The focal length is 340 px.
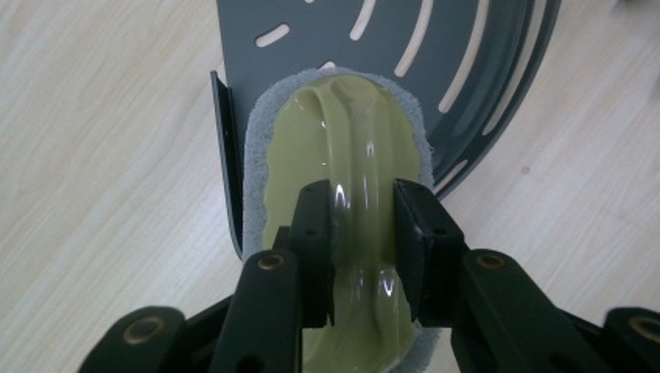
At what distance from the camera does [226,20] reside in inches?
9.04

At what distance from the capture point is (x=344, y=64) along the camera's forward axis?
0.773 ft

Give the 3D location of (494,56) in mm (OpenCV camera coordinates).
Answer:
(117, -93, 239)

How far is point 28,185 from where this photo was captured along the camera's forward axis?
226 mm

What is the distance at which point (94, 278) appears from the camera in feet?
0.756

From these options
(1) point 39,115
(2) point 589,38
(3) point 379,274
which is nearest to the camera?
(3) point 379,274

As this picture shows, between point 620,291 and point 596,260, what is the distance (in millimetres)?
30

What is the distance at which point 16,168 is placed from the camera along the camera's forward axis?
0.738 feet

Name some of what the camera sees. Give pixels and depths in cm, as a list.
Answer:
- slotted rack (467, 47): 23.9 cm
- scrubber (343, 132): 10.3 cm
- table (100, 156): 22.8 cm

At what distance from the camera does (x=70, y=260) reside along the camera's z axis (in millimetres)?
229

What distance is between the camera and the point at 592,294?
0.250 metres

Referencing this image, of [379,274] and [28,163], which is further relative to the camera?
[28,163]

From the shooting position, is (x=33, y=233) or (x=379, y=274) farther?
(x=33, y=233)

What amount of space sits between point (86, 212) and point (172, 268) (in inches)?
2.72

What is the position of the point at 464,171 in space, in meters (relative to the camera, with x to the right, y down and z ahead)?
(0.082, -0.009, 0.206)

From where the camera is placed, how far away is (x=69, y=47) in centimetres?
22.4

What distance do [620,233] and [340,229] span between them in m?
0.264

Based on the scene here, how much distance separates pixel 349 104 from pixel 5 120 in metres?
0.251
